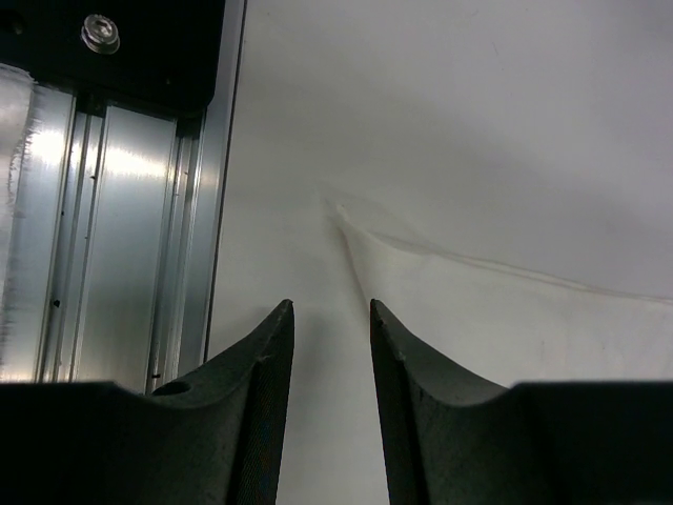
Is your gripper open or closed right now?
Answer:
Slightly open
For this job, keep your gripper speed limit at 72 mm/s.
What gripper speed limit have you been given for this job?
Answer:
The gripper speed limit is 72 mm/s.
Camera-to-spot at (231, 321) range? Answer in a sentence.
Answer:
It's roughly 15.7 centimeters from the lens.
Judging by depth only, is the spot at (62, 367) nearer to the viewer than the spot at (129, 431)? True or false?
Answer:
false
Tell me the depth offset from the spot @ (116, 231) to the spot at (507, 161). Tell me briefly.
Answer:
Estimated 12.1 centimeters.
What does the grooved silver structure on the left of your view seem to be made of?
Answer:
It seems to be made of metal, probably aluminium.
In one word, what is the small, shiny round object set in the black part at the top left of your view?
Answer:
Screw
